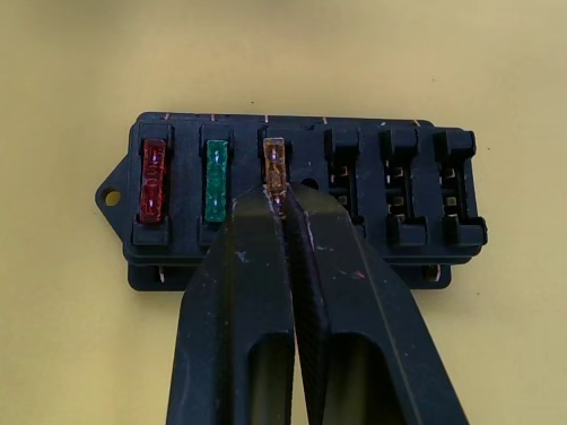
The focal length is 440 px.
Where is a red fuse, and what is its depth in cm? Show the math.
Location: (153, 180)
Opposite edges: (150, 222), (157, 139)
Size in pixels = √((157 − 150)² + (222 − 139)²) = 83 px
Actual size ≈ 2.1 cm
Depth = focal length × actual size ÷ size in pixels = 440 × 2.1 ÷ 83 = 11.1 cm
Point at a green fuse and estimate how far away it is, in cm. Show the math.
Location: (217, 180)
Opposite edges: (214, 222), (217, 141)
Size in pixels = √((217 − 214)² + (222 − 141)²) = 81 px
Actual size ≈ 2.1 cm
Depth = focal length × actual size ÷ size in pixels = 440 × 2.1 ÷ 81 = 11.4 cm
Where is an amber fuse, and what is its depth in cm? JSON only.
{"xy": [273, 162], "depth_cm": 11.3}
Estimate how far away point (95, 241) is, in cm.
13.1
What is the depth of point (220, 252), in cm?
7.1
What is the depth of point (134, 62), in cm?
14.6
